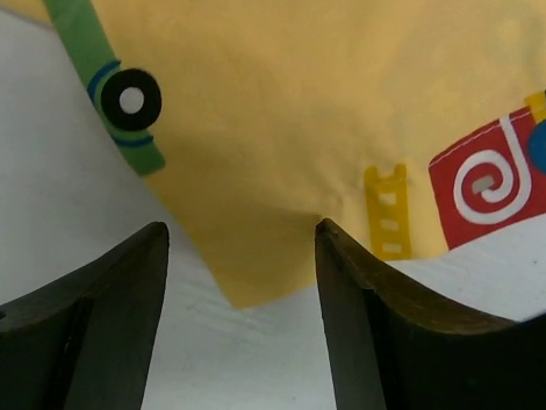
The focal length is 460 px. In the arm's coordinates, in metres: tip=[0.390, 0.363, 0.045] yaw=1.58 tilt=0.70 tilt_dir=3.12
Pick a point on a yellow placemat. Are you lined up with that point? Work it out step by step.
Yellow placemat: at (361, 52)
Going straight down, the gripper lands at: (241, 223)
Offset right in the picture ≈ 0.040 m
Offset up in the picture ≈ 0.056 m
Picture right, in the arm's axes = (cos(yaw), sin(yaw)) = (cos(1.58), sin(1.58)) = (-0.009, 1.000)
Picture up, in the arm's axes = (-sin(yaw), cos(yaw)) = (-1.000, -0.009)
Move = offset right × picture right + offset up × picture up = 0.040 × (-0.009, 1.000) + 0.056 × (-1.000, -0.009) = (-0.056, 0.039) m
Target = tip + move = (0.390, 0.363) + (-0.056, 0.039) = (0.334, 0.402) m
Distance to move = √((-0.056)² + 0.039²) = 0.068 m
Lined up (within 0.02 m)? 0.068 ≥ 0.02, so no
